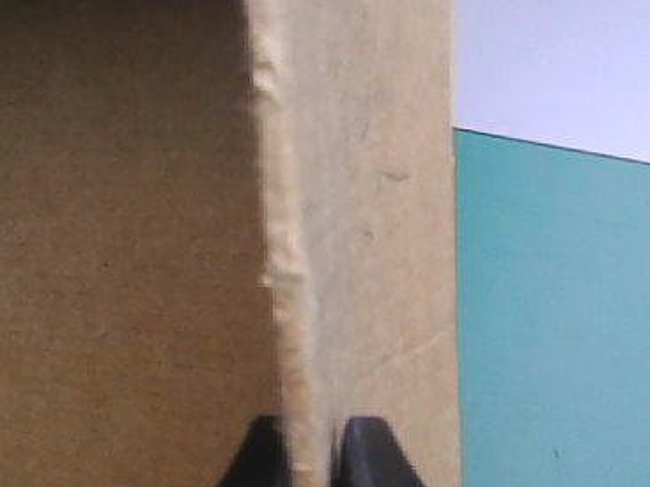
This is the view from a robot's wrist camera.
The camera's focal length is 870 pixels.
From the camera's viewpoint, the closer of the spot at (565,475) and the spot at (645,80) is the spot at (565,475).
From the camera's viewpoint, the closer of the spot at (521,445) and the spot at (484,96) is the spot at (521,445).
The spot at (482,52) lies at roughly 0.664 metres from the camera.
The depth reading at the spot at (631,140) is 0.599 metres.
